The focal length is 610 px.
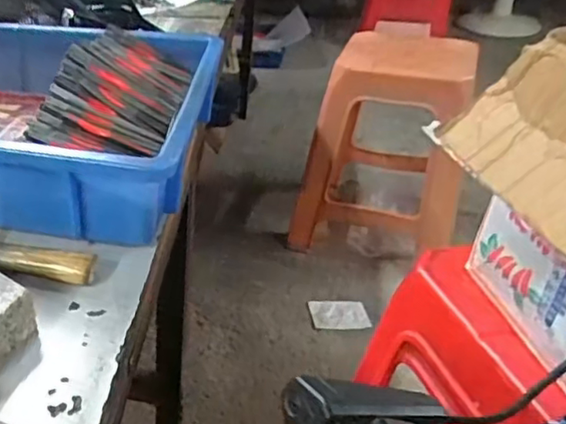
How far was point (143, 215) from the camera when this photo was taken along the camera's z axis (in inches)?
16.20

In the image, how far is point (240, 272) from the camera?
4.894 ft

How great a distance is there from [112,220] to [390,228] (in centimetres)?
119.7

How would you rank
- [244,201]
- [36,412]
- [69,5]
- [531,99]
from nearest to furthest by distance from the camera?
[36,412] → [531,99] → [69,5] → [244,201]

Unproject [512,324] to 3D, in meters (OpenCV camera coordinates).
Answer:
(0.198, 0.103, 0.613)

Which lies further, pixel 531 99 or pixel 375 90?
pixel 375 90

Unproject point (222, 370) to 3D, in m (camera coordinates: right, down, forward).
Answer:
(-0.125, 0.318, 1.215)

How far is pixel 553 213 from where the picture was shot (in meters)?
0.469

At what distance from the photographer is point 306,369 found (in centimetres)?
127.8

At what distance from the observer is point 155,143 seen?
48.0cm

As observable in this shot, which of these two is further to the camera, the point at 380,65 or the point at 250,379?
the point at 380,65

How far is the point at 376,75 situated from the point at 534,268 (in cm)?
91.8

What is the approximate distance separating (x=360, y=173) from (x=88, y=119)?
4.741 ft

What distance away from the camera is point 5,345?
32.1 centimetres

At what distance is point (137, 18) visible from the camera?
2.810 ft

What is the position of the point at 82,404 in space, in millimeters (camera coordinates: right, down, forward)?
(-105, 102, 302)

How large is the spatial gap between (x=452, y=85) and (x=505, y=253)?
87.1cm

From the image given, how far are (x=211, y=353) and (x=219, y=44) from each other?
0.796 metres

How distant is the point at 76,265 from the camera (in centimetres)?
37.6

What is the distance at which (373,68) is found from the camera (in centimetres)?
144.3

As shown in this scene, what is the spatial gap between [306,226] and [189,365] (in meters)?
0.506

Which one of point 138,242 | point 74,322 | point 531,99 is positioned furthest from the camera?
point 531,99

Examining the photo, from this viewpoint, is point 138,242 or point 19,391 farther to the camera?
point 138,242
